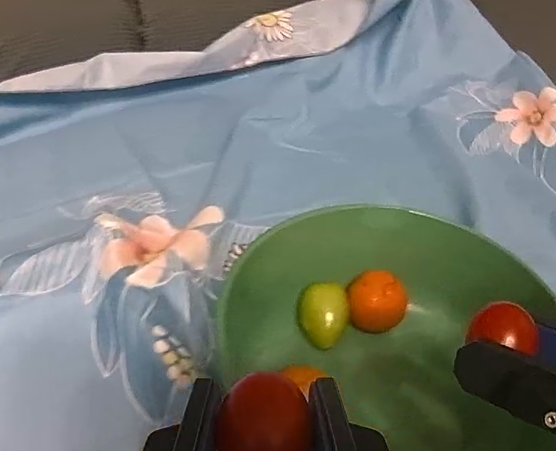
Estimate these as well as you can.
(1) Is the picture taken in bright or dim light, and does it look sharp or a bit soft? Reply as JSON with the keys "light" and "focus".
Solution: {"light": "dim", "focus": "a bit soft"}
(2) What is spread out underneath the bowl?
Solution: A blue flowered cloth
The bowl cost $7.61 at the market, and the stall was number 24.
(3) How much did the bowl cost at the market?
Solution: The bowl cost $7.61.
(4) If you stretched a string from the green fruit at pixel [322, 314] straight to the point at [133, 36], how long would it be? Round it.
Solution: ~47 centimetres
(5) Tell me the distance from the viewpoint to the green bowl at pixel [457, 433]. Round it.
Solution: The depth is 25 centimetres.
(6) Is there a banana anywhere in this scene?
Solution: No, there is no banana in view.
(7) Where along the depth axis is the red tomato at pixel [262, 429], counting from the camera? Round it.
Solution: 10 centimetres or so.
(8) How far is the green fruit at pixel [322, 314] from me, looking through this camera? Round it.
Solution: Roughly 29 centimetres from the viewpoint.
